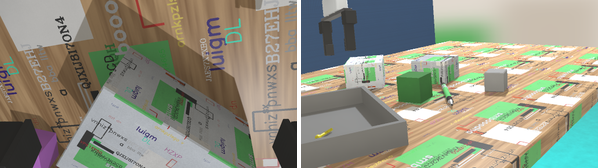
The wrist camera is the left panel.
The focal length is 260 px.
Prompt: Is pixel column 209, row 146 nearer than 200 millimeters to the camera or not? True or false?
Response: True.

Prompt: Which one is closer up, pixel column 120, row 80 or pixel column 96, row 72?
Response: Pixel column 120, row 80.

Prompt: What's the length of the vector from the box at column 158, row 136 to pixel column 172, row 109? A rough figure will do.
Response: 18 millimeters.

